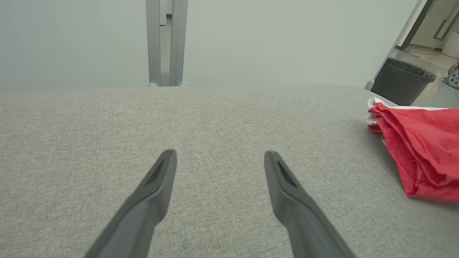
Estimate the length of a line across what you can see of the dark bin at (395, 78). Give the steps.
True size ≈ 24.0 cm
Endpoints: (379, 70), (422, 92)
Apparent size = √((422 − 379)² + (92 − 70)²) = 48 px
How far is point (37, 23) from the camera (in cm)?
45.2
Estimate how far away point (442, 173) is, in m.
0.212
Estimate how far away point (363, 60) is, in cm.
91.7
